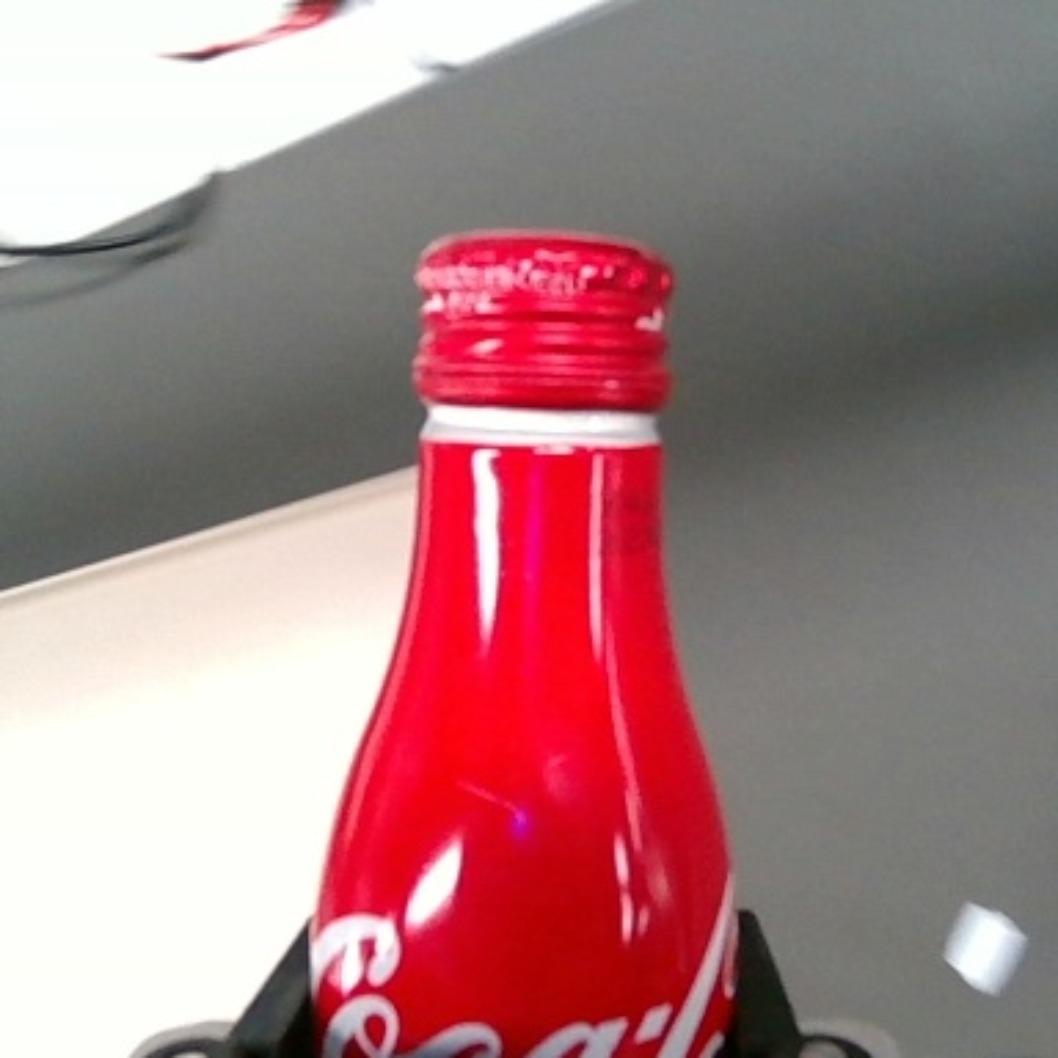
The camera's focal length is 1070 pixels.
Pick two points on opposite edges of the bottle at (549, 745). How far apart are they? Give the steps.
Real size ≈ 3.9 cm
Edge pixels: (362, 745), (701, 745)
Apparent size = 701 − 362 = 339 px
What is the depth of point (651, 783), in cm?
11.5
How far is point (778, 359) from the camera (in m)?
0.441
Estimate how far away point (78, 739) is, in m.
0.496
